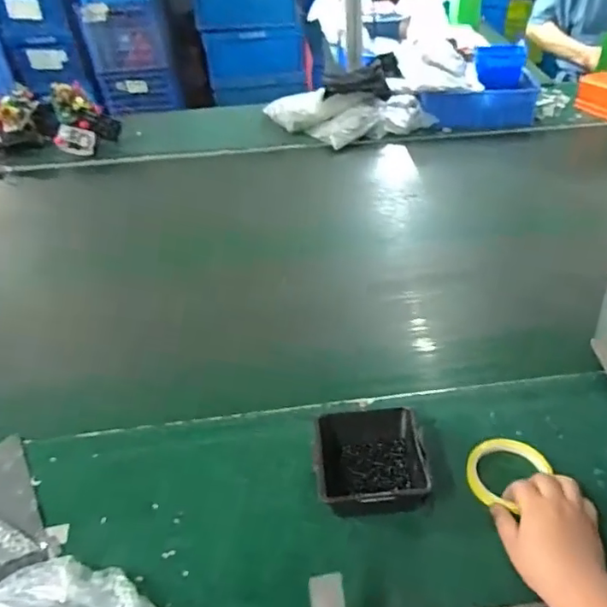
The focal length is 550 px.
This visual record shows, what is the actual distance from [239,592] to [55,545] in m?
0.209

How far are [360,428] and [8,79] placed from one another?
6.756 ft

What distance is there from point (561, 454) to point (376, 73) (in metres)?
1.091

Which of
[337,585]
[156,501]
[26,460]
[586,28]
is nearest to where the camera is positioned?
[337,585]

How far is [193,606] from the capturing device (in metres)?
0.528

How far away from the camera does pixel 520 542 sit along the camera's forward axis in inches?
19.57

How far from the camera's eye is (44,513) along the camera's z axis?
621mm

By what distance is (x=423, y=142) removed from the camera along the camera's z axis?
1369mm

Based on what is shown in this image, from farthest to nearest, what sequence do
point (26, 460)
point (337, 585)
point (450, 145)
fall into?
point (450, 145)
point (26, 460)
point (337, 585)

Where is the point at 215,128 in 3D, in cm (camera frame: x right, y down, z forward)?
(-22.4, -45.1, 154.1)

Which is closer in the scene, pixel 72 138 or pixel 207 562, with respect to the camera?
pixel 207 562

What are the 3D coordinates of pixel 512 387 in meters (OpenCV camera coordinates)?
(0.285, 0.115, 0.708)

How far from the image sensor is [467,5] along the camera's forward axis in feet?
6.744

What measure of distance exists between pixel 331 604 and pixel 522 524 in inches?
8.62

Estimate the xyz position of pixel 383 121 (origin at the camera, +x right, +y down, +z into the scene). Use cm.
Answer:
(19.8, -42.7, 135.4)

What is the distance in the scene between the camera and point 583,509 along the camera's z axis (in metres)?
0.513

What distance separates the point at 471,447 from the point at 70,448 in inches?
19.37

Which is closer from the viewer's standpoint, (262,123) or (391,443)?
(391,443)

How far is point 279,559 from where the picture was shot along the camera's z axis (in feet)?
1.808

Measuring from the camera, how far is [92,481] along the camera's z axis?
0.650 metres

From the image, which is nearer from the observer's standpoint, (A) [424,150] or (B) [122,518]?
(B) [122,518]

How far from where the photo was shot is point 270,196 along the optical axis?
155.1cm

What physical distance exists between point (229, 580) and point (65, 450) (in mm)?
276
